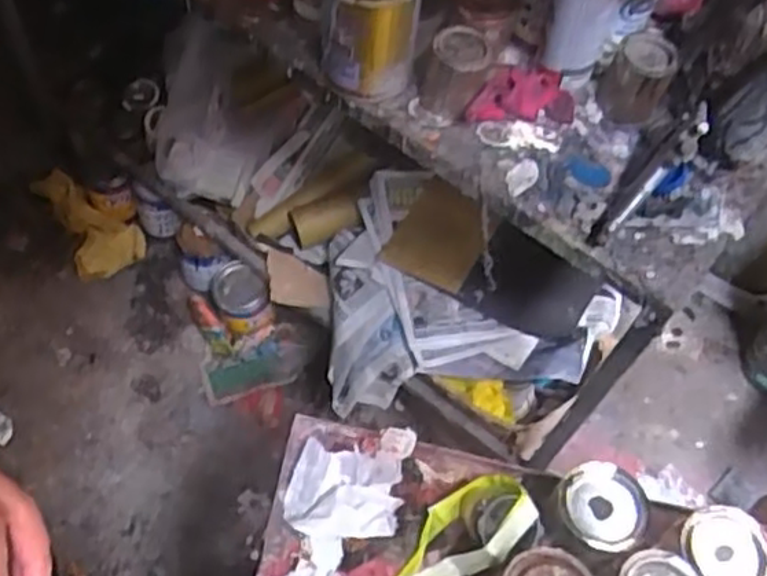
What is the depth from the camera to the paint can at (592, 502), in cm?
69.4
